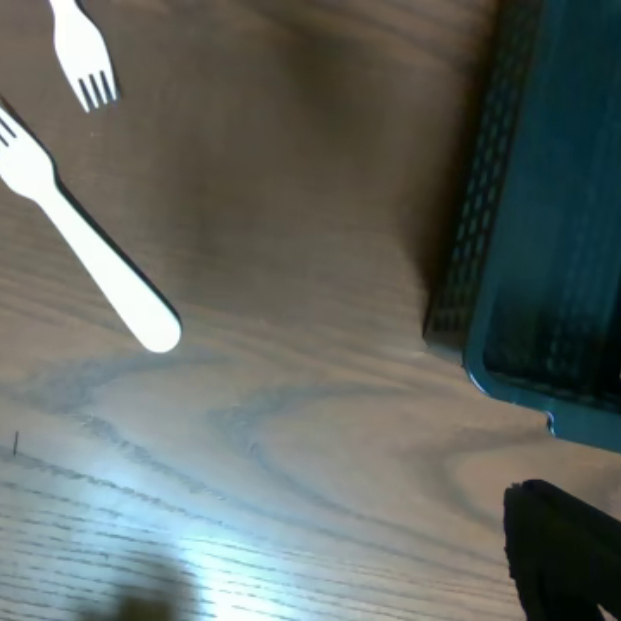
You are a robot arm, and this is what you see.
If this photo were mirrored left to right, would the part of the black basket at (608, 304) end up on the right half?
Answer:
No.
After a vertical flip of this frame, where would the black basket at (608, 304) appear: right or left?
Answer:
Right.
